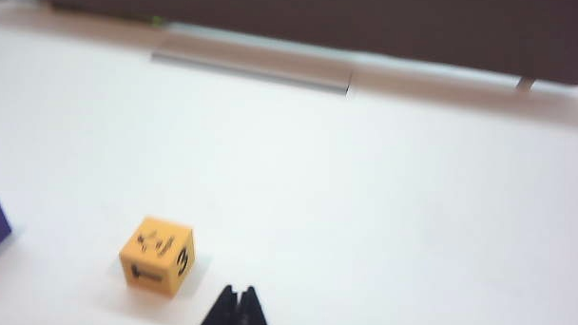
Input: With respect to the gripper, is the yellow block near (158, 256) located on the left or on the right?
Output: That's left.
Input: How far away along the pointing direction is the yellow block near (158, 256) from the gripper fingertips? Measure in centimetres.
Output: It's 21.3 cm.
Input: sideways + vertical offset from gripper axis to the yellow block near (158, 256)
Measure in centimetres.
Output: It's 10.6 cm left and 21.5 cm down in the gripper's frame.
